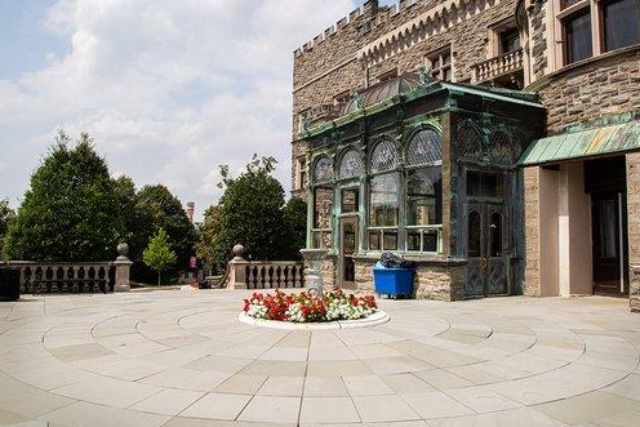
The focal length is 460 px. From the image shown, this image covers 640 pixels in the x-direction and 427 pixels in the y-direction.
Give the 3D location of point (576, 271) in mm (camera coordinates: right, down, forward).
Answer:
(7253, 1639, 13179)

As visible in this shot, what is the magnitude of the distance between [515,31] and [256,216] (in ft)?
50.1

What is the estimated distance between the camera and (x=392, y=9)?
83.3 ft

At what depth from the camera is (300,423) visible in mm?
4019

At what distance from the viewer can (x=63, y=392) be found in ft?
15.9

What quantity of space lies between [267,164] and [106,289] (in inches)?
641

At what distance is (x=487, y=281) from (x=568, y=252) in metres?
2.46

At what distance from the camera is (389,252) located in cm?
1340

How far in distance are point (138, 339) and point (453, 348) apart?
191 inches

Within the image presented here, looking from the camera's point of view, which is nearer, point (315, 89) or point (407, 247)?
point (407, 247)

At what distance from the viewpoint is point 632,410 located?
4350 mm

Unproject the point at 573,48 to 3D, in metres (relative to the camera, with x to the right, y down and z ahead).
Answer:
(7.34, -4.78, 13.32)

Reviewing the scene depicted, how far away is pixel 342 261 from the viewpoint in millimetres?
16783

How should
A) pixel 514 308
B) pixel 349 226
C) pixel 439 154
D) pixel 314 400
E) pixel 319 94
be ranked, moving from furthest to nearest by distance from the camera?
pixel 319 94
pixel 349 226
pixel 439 154
pixel 514 308
pixel 314 400

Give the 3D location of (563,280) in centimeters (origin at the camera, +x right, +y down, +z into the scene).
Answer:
(689, 190, 1319)

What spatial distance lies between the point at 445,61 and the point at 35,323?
20.0 m

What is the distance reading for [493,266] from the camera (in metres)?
13.2

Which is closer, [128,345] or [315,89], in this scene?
[128,345]

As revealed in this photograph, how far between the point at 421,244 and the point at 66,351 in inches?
367

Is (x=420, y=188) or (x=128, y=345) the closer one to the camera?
(x=128, y=345)

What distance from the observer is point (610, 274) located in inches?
516

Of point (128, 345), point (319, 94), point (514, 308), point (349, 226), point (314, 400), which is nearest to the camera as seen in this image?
point (314, 400)

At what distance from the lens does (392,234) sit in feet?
47.8
